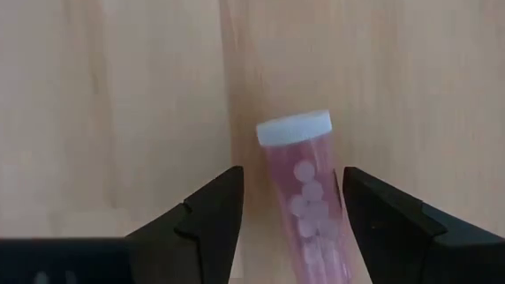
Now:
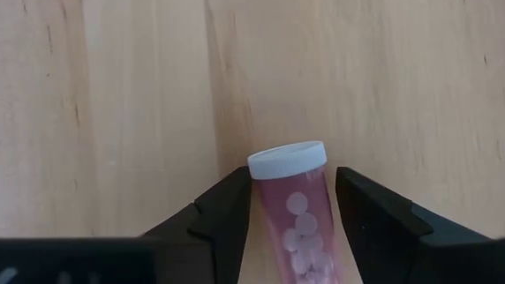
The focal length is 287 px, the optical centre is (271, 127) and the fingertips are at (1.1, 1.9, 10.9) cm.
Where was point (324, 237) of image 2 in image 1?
[330, 205]
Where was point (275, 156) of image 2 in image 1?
[283, 123]
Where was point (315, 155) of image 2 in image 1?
[321, 123]
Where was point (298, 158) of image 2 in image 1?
[305, 125]
